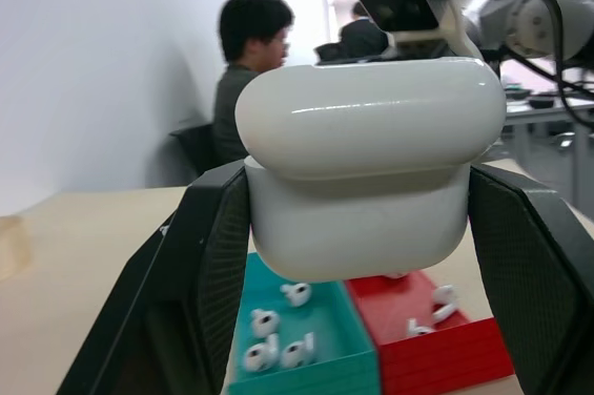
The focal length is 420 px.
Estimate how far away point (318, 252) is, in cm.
9.1
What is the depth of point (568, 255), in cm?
6.2
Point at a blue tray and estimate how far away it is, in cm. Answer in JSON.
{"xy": [345, 370], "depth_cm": 21.3}
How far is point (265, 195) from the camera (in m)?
0.091
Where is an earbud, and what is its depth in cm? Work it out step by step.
Pixel: (299, 354)
Edge pixels: (282, 352), (314, 349)
Size in pixels = √((314 − 282)² + (352 − 349)²) = 32 px
Physical size ≈ 2.0 cm
Distance = focal length × physical size ÷ size in pixels = 420 × 2.0 ÷ 32 = 26.2 cm
